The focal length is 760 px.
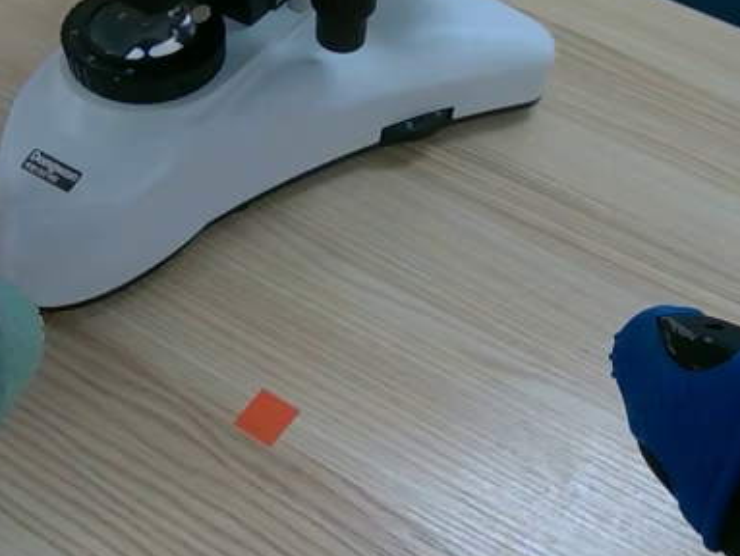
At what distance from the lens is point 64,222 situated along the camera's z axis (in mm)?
293

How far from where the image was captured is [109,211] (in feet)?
0.96

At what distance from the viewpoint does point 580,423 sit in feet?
1.03

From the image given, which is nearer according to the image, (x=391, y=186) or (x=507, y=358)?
(x=507, y=358)

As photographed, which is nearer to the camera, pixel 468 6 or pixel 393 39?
pixel 393 39

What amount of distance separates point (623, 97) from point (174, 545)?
0.34 m

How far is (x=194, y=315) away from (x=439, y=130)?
16.6 cm

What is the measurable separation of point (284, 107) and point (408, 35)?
77 millimetres

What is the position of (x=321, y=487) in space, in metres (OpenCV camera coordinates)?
(-0.019, 0.081, 0.290)

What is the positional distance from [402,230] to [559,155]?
102 mm

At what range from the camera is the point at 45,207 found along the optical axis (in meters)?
0.29

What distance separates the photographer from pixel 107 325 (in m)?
0.32

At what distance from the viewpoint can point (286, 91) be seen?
32.8 cm

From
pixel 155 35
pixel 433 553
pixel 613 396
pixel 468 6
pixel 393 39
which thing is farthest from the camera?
pixel 468 6

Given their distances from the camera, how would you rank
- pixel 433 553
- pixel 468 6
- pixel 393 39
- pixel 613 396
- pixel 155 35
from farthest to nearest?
pixel 468 6 > pixel 393 39 > pixel 613 396 > pixel 155 35 > pixel 433 553

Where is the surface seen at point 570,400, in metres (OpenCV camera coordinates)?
(0.086, 0.053, 0.321)

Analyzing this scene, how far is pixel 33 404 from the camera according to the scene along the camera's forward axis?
30.1cm

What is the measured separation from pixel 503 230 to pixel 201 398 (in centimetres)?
16.5

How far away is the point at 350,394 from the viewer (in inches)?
12.38

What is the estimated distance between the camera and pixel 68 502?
0.28 m

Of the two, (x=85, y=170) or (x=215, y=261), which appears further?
(x=215, y=261)

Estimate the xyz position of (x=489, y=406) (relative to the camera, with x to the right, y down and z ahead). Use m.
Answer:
(0.050, 0.054, 0.317)

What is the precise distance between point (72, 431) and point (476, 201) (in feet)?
0.70
